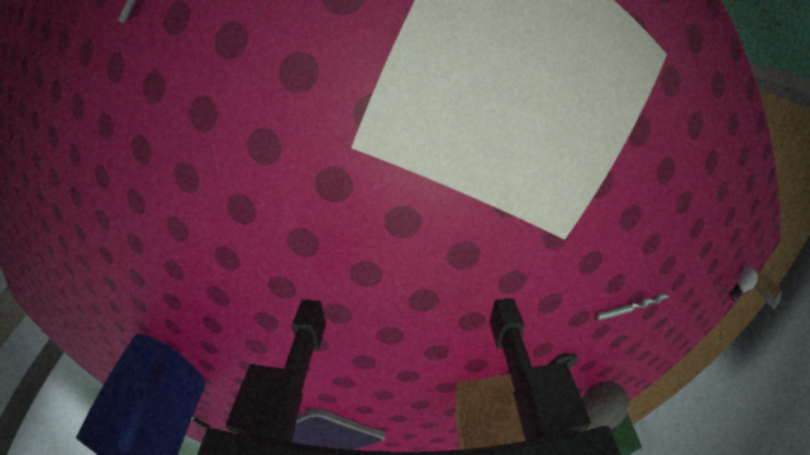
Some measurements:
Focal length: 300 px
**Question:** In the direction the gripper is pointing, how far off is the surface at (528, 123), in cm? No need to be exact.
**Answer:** about 1 centimeter

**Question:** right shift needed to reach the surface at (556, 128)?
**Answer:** yep

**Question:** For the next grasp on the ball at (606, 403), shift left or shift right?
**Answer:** right

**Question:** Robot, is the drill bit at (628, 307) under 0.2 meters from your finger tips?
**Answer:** yep

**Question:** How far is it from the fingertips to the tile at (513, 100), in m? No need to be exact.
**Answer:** about 0.09 meters

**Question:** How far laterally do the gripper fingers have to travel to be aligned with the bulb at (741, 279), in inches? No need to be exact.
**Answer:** 12 inches to the right

